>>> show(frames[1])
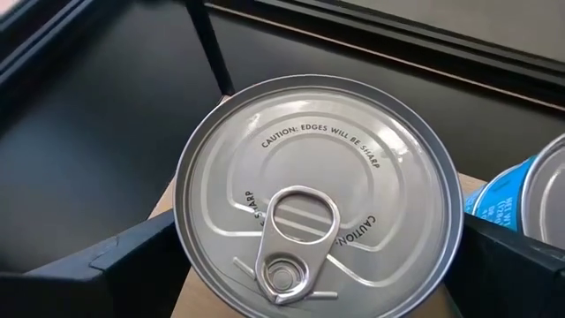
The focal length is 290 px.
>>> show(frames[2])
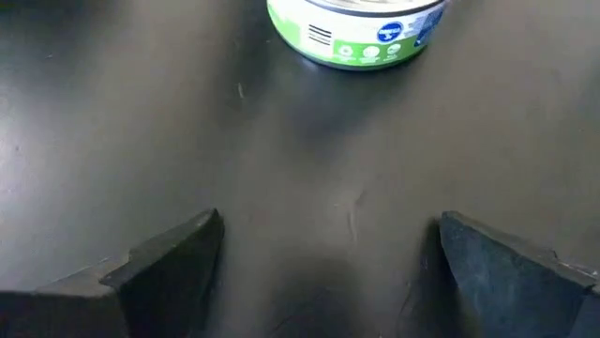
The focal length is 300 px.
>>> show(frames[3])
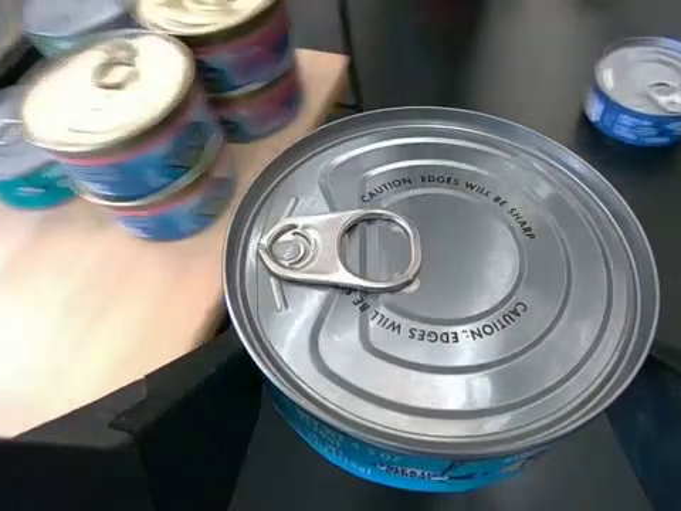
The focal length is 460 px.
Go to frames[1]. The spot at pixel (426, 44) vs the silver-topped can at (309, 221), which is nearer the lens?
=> silver-topped can at (309, 221)
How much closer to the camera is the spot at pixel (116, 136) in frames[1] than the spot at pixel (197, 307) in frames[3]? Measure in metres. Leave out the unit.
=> 0.037
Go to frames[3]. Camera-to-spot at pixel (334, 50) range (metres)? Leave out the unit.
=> 0.429
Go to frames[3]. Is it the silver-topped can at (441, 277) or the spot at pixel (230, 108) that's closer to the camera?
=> silver-topped can at (441, 277)
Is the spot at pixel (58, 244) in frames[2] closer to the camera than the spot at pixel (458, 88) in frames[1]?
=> Yes
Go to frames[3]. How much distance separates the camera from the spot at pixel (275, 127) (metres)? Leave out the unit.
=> 0.319
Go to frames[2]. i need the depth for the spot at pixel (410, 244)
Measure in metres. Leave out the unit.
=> 0.093
